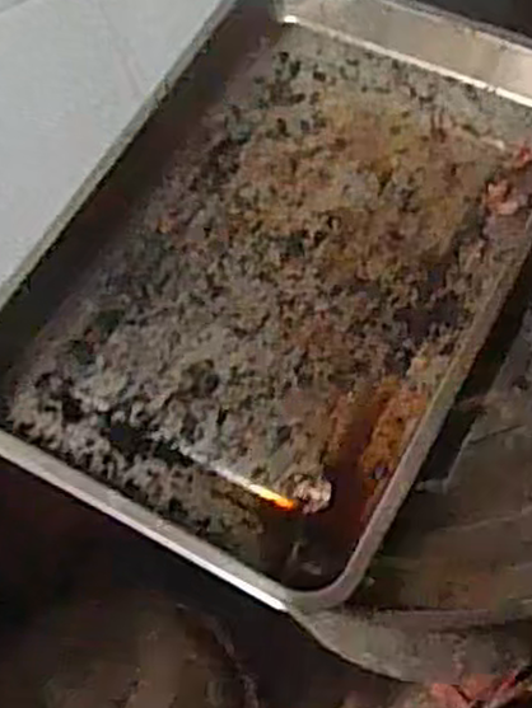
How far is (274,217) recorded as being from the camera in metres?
0.80

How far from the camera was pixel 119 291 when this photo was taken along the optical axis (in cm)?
78.8

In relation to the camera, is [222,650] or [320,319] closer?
[320,319]

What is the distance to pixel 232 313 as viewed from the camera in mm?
765

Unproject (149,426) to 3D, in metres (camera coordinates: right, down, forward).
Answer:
(-0.087, 0.056, 0.730)

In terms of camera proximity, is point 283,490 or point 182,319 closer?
point 283,490

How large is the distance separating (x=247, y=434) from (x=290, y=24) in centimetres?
39.5

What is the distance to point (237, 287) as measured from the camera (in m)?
0.77

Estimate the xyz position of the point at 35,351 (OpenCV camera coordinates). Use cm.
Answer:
(-17.9, -0.1, 76.5)

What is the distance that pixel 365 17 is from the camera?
854 millimetres

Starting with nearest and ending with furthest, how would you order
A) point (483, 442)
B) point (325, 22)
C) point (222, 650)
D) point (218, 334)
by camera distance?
point (483, 442), point (218, 334), point (325, 22), point (222, 650)

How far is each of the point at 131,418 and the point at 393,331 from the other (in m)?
0.21

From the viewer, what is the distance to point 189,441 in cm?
72.0

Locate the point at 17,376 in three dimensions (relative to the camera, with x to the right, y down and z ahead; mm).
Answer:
(-189, 19, 753)

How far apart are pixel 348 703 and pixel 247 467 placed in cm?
73.2

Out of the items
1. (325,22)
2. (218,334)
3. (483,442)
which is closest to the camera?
(483,442)

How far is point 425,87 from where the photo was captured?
0.83 metres

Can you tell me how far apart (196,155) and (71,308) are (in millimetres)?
173

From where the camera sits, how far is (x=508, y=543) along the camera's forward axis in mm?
654

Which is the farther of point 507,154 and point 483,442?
point 507,154

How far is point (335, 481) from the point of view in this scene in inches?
27.03

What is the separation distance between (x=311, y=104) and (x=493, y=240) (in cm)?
21.5

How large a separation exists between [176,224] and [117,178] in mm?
60
